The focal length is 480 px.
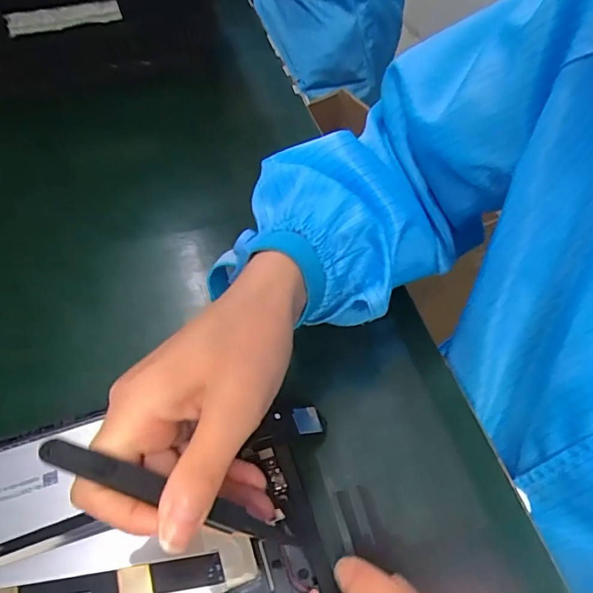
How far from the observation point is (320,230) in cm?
26.0

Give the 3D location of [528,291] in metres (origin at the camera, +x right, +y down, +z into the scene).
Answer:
(0.125, -0.003, 0.256)

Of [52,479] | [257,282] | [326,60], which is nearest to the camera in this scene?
[257,282]

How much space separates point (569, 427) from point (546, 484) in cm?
4.4

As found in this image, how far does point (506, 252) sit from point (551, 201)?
0.04 meters

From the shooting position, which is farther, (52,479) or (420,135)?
(420,135)

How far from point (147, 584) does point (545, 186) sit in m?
0.28

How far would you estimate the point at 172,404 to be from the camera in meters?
0.19

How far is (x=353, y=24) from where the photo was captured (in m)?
0.85

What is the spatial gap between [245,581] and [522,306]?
19.9cm

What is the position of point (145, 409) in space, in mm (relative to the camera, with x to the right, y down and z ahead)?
(-59, 44, 188)

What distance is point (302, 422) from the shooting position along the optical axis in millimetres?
285

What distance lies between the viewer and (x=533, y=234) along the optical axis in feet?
0.82

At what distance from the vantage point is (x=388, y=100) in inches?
12.17

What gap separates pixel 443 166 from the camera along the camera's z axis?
0.956 ft

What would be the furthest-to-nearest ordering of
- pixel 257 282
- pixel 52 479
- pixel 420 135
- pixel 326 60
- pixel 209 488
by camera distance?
1. pixel 326 60
2. pixel 420 135
3. pixel 52 479
4. pixel 257 282
5. pixel 209 488

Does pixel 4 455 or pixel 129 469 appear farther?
pixel 4 455

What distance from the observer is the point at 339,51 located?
0.86m

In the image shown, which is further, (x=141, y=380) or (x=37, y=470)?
(x=37, y=470)

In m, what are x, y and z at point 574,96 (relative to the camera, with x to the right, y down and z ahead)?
(0.129, -0.093, 0.222)

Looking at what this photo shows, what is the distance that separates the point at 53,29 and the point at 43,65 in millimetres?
40

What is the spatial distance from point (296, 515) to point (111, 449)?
0.11m

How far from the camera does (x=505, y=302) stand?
26.9 centimetres
